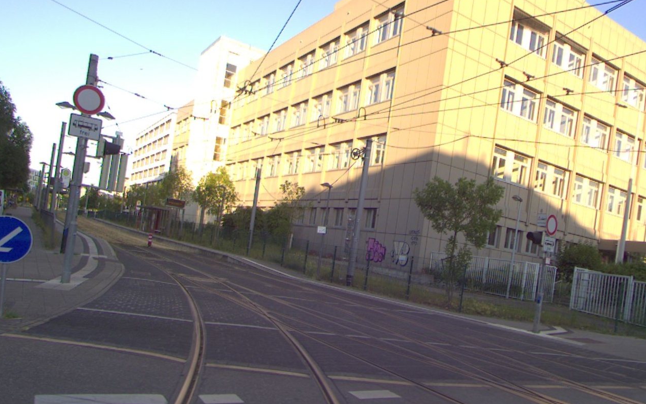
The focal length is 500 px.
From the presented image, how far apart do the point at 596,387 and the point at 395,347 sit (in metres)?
3.35

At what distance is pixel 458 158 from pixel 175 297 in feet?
82.2

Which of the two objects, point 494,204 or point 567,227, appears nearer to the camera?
point 494,204

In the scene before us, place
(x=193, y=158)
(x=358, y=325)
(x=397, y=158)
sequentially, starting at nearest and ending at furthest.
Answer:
1. (x=358, y=325)
2. (x=397, y=158)
3. (x=193, y=158)

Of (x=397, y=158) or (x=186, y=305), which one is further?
(x=397, y=158)

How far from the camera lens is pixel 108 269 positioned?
15709 mm

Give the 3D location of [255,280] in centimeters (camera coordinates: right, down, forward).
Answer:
(-272, 307, 2040)

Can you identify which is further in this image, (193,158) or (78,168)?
(193,158)

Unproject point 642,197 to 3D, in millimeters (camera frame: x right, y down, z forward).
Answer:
(28528, -389, 44046)

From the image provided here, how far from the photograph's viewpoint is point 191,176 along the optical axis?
2271 inches

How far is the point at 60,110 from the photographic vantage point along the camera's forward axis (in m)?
17.9

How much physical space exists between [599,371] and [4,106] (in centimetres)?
2629

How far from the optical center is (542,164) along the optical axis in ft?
123

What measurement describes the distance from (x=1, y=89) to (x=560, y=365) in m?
26.2

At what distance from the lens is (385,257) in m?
34.2

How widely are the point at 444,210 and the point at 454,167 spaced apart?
1415 centimetres

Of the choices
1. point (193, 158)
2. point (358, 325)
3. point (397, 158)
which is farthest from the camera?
point (193, 158)

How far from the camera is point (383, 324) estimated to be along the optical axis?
12229 mm

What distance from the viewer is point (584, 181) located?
132ft

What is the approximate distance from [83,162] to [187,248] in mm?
19596

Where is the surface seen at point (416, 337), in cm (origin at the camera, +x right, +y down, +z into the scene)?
(205, 284, 1077)

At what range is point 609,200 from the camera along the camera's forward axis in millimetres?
42140

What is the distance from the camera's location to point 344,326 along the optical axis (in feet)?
35.3
